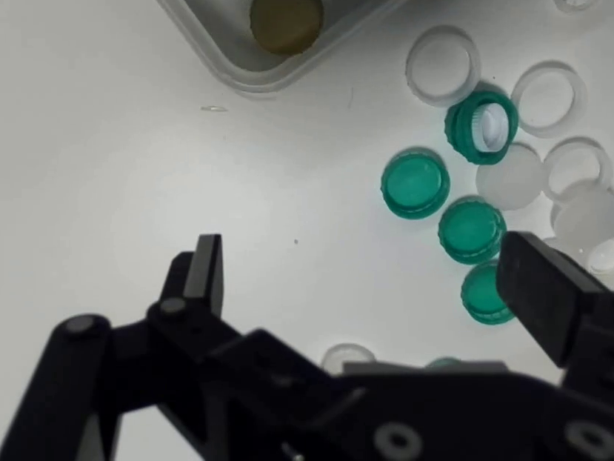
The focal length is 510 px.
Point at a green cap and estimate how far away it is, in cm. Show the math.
Pixel: (416, 184)
Edges: (384, 199), (446, 169)
Size in the image = sqrt((446 - 384)^2 + (199 - 169)^2) = 69 px
Real size: about 4.1 cm
Depth = focal length * real size / size in the image = 510 * 4.1 / 69 = 30.3 cm
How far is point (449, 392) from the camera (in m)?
0.09
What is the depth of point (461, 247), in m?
0.32
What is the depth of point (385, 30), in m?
0.29
